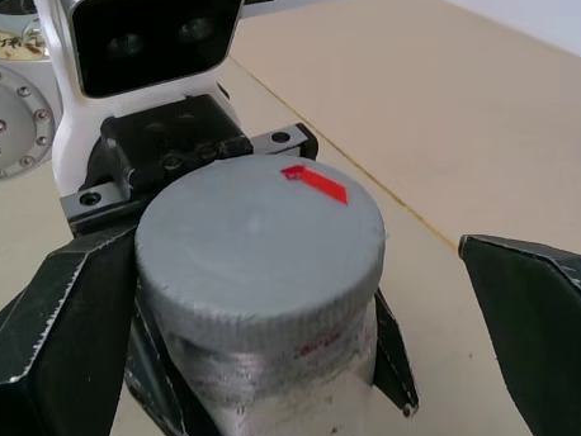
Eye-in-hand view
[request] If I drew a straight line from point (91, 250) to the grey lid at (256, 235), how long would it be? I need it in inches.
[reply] Estimated: 1.2 inches.
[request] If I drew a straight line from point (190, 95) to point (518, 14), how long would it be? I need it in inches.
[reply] Estimated: 27.4 inches.
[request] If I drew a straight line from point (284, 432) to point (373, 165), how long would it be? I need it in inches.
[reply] Estimated: 14.6 inches.
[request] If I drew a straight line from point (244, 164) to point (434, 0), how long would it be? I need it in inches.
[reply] Estimated: 32.2 inches.
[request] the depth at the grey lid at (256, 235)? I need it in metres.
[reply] Its depth is about 0.094 metres.
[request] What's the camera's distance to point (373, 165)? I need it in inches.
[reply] Estimated at 17.8 inches.
